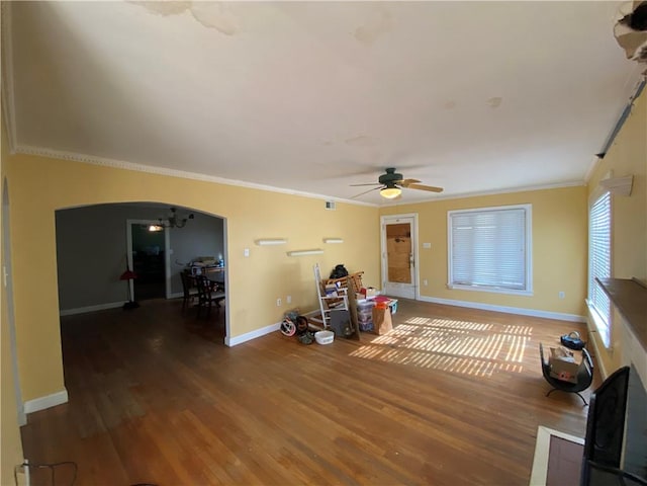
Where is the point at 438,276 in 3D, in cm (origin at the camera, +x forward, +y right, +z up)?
(623, 262, -77)

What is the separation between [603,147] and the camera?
2785mm

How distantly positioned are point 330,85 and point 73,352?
4.86 metres

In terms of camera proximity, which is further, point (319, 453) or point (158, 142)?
point (158, 142)

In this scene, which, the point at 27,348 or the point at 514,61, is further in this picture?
the point at 27,348

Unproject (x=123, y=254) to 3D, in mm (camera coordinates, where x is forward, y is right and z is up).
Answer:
(6730, -4919, -286)

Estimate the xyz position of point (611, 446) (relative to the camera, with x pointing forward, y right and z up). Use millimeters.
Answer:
(1198, 1262, -889)

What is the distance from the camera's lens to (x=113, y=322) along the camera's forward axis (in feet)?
17.4

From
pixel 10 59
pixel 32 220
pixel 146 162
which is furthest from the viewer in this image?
pixel 146 162

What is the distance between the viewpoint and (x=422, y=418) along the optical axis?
2.33 metres

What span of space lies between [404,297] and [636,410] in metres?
5.44

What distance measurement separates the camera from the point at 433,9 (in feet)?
3.56

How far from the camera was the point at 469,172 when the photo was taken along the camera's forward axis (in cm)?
381

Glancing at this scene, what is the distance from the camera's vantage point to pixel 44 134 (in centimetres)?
223

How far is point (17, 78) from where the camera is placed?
147 cm

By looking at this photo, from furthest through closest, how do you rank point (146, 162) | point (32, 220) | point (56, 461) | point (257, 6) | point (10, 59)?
point (146, 162) → point (32, 220) → point (56, 461) → point (10, 59) → point (257, 6)

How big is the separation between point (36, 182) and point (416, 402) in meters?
4.08

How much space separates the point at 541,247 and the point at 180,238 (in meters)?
8.46

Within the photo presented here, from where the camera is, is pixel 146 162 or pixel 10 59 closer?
pixel 10 59

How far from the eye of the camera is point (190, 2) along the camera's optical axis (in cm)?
103

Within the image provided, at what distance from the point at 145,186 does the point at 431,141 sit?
319cm

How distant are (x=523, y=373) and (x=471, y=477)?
182 centimetres

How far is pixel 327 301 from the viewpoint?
495cm
